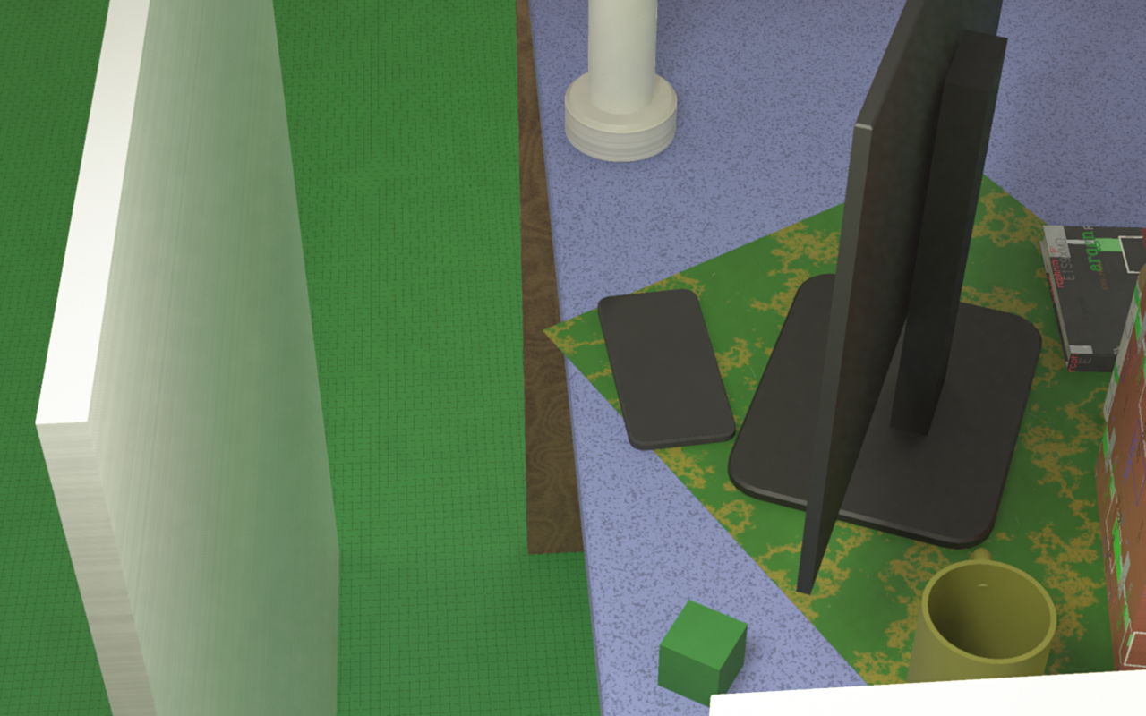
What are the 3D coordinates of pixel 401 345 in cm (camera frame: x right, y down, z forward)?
(-21.3, -1.6, 243.8)

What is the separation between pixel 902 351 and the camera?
1.220m

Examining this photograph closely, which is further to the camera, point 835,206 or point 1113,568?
point 835,206

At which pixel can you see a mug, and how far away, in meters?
[981,624], 1.089 meters

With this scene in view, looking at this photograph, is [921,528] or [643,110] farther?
[643,110]

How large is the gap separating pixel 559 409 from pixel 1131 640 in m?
0.993

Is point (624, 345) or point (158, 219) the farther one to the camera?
point (624, 345)

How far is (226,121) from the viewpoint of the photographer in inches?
51.48

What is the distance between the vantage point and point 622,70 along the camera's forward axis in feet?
4.733

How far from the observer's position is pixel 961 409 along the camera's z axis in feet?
4.194

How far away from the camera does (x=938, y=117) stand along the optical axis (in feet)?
3.646

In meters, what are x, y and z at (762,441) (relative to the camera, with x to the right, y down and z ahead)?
(0.121, 0.054, 1.257)

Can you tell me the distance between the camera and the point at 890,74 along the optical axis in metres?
0.869

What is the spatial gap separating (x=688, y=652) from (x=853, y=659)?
0.108 metres

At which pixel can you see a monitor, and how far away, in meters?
(881, 281), 1.024 meters

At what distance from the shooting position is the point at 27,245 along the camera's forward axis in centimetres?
257.5

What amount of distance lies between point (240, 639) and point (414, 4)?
74.06 inches

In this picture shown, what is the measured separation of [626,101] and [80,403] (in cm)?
74.4

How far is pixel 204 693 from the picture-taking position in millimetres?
1075
